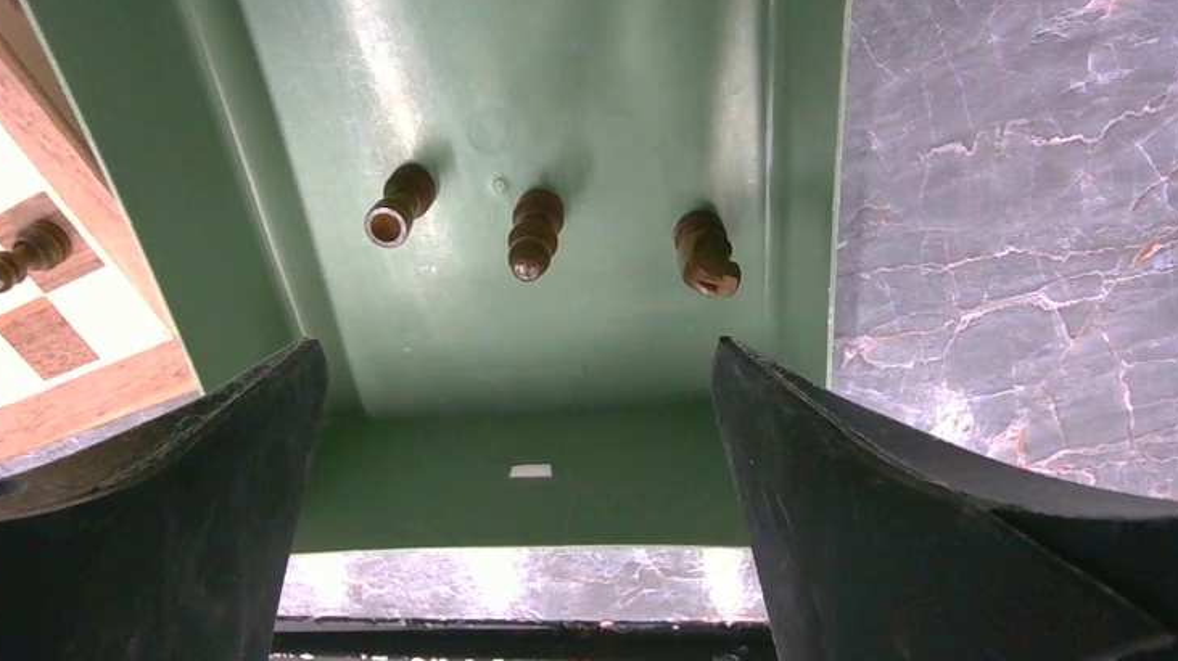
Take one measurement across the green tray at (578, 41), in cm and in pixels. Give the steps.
Actual span ≈ 18.3 cm
Opposite edges: (131, 219), (834, 219)
Span in pixels = 834 - 131 = 703 px
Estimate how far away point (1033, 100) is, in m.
0.20
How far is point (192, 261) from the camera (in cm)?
20.6
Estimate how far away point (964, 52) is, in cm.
19.7
